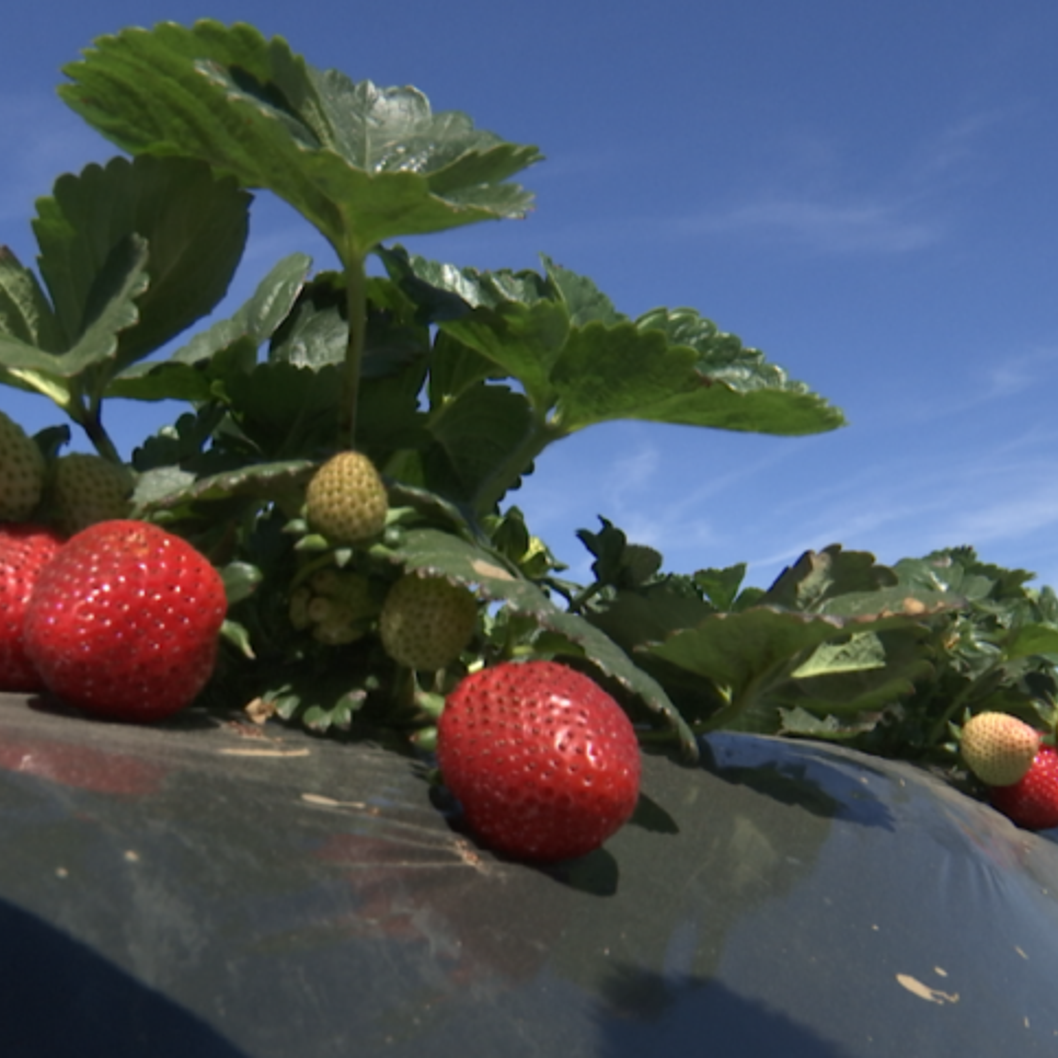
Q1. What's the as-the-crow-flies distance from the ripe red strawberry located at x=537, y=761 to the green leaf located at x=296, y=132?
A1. About 126 mm

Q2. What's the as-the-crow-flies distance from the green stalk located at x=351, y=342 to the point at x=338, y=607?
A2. About 57 mm

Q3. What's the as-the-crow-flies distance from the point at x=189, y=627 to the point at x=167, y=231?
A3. About 86 mm

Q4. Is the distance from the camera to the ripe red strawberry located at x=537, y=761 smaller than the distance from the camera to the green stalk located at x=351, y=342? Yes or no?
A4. Yes

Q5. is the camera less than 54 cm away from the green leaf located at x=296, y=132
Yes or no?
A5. Yes

